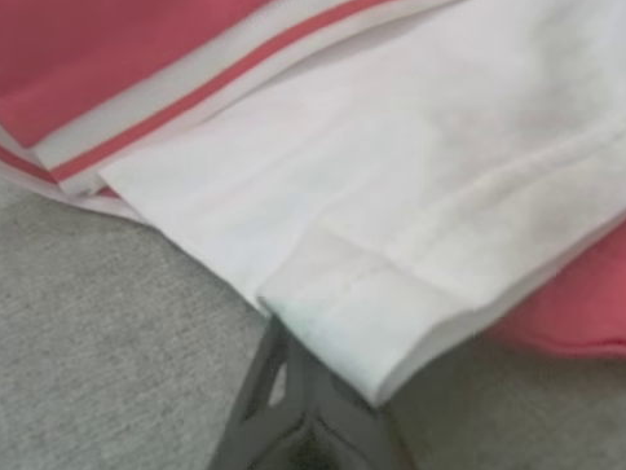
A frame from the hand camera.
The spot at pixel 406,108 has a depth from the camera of 0.125m.
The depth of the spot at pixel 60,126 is 0.146m.
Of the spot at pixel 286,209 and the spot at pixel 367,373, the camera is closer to the spot at pixel 367,373.
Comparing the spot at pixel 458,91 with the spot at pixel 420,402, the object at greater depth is the spot at pixel 458,91.
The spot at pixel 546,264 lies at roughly 0.095m from the camera.
